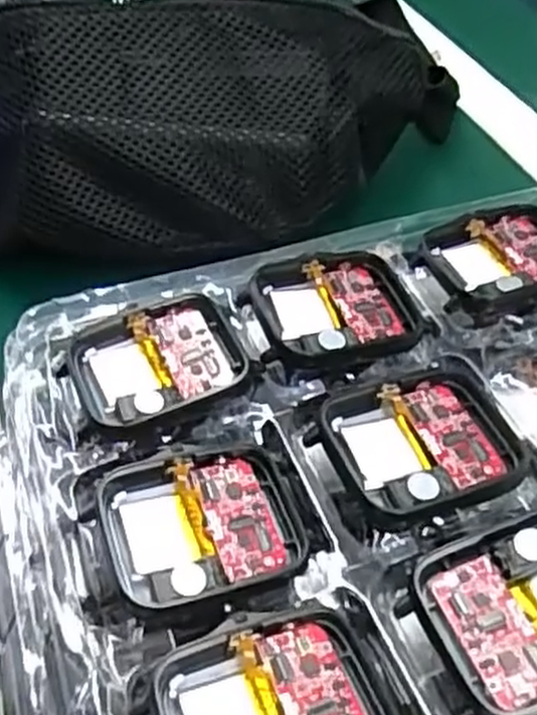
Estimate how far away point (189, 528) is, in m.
0.176
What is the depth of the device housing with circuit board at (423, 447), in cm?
19.2
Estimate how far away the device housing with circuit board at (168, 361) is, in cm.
21.1
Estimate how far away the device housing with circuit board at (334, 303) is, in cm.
22.6
